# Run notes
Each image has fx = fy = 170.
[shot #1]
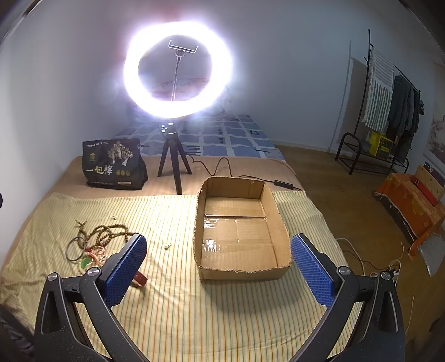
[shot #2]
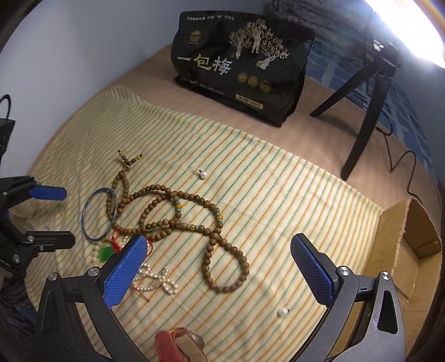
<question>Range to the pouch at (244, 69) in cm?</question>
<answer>20.4 cm.</answer>
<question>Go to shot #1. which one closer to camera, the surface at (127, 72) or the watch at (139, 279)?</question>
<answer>The watch at (139, 279).</answer>
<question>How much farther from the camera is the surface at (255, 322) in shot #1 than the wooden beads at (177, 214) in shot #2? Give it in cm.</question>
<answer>4.3 cm.</answer>
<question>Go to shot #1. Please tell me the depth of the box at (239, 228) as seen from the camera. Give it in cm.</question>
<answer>38.6 cm.</answer>
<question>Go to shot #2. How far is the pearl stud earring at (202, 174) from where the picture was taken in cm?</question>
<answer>19.6 cm.</answer>
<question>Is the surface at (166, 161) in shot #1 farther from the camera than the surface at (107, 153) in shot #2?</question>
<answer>Yes.</answer>
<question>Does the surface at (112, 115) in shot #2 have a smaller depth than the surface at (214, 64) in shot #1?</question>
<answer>Yes.</answer>
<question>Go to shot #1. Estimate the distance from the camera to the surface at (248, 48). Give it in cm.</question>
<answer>123.6 cm.</answer>
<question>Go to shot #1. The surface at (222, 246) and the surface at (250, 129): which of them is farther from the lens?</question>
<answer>The surface at (250, 129).</answer>
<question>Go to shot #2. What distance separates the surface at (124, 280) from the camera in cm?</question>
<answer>7.0 cm.</answer>
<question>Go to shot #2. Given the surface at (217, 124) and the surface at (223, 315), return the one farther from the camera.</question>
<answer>The surface at (217, 124).</answer>
